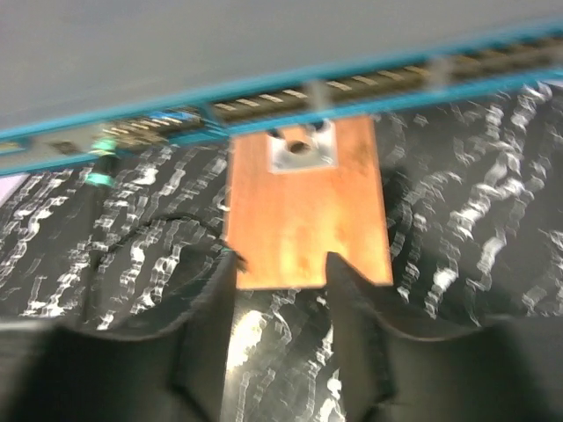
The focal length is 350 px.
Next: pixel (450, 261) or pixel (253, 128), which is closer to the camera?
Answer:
Should be pixel (253, 128).
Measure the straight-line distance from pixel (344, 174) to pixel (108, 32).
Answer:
Around 34.2 cm, point to point.
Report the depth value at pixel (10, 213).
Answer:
About 61.7 cm.
